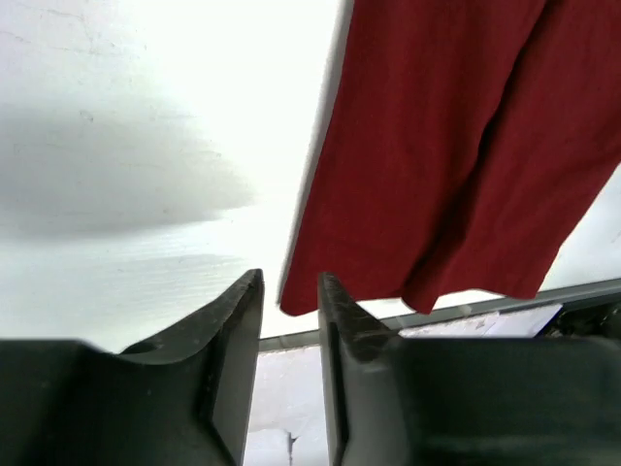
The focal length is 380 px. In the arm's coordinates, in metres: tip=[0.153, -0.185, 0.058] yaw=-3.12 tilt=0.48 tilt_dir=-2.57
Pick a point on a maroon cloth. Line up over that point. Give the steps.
Maroon cloth: pixel (473, 143)
Where the gripper would land: (255, 221)
Error right in the image: about 0.106 m
Error up in the image: about 0.029 m
Image right, in the arm's axes = (cos(yaw), sin(yaw)) = (cos(-3.12), sin(-3.12)) = (-1.000, -0.022)
Image up, in the arm's axes = (-sin(yaw), cos(yaw)) = (0.022, -1.000)
Move = error right * image right + error up * image up = 0.106 * (-1.000, -0.022) + 0.029 * (0.022, -1.000) = (-0.105, -0.031) m
Target = tip + move = (0.153, -0.185) + (-0.105, -0.031) = (0.048, -0.216) m
Distance to move = sqrt((-0.105)^2 + (-0.031)^2) = 0.109 m
Lined up already (within 0.02 m)? 0.109 >= 0.02, so no
